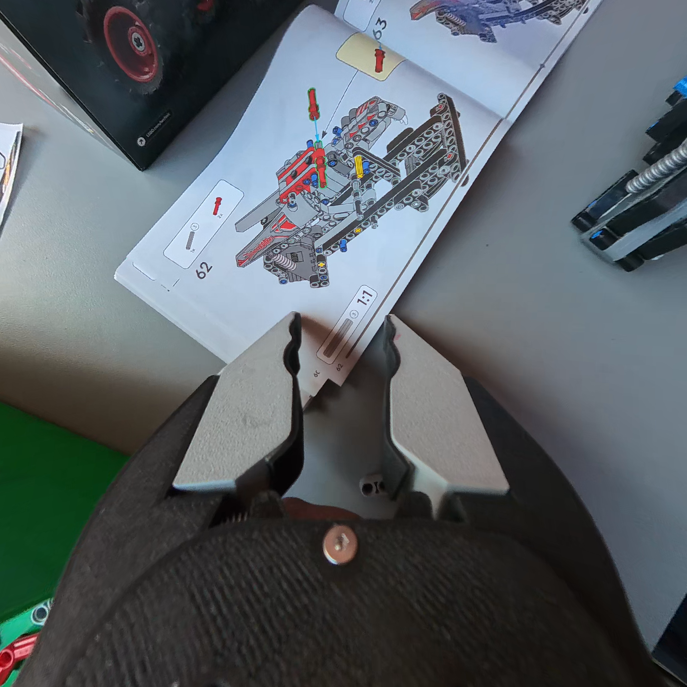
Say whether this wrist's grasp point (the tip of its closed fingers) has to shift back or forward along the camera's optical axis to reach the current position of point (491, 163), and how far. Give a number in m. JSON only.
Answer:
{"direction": "forward", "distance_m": 0.021}

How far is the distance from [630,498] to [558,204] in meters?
0.166

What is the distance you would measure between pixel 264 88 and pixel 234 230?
0.273ft

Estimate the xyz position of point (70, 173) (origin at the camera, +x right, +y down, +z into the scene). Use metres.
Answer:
(-0.156, -0.097, 0.164)

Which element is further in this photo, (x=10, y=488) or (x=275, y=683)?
(x=10, y=488)

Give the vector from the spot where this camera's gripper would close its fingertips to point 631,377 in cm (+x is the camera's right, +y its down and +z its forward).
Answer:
(15.8, 3.4, 0.6)

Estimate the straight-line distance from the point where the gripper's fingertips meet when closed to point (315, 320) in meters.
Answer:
0.015

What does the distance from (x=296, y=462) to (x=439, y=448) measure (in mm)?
37

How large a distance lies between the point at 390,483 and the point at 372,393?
78 millimetres

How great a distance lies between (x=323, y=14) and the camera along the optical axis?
16.1 centimetres

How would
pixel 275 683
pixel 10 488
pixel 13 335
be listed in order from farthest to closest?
pixel 13 335 > pixel 10 488 > pixel 275 683

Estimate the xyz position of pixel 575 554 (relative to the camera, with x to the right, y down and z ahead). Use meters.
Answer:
(0.042, 0.038, 0.052)

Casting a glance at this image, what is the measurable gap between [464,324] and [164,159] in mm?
196

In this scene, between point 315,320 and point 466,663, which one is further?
point 315,320

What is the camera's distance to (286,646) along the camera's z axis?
1.56 inches

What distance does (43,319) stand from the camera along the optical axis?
0.153 metres

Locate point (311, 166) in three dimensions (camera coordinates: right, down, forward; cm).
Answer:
(-1.8, -9.9, 16.1)

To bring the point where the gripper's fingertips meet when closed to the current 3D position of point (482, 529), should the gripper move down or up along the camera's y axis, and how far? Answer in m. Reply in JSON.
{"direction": "down", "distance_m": 0.051}

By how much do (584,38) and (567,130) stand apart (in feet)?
0.230

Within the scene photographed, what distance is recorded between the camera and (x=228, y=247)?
6.25 inches

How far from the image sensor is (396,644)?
4.0 centimetres

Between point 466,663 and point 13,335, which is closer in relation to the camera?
point 466,663

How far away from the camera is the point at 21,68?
0.132 meters

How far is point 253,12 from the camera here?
0.161 metres

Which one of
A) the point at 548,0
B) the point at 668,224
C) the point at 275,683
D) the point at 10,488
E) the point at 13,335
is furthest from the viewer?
the point at 548,0

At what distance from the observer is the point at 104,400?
148 millimetres

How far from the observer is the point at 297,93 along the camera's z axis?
160 mm
